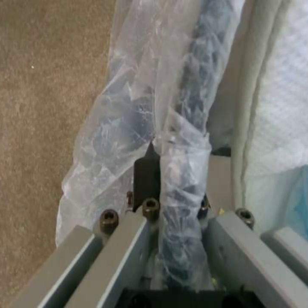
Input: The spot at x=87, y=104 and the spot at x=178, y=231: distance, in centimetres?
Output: 39 cm
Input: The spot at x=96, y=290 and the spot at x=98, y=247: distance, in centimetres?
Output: 2 cm
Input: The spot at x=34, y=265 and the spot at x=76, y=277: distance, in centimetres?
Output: 34 cm
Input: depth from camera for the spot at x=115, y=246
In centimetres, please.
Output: 8 cm
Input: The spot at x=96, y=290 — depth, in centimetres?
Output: 6 cm
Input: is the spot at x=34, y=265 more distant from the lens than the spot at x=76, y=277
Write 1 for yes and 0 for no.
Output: 1
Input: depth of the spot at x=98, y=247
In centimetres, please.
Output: 9 cm
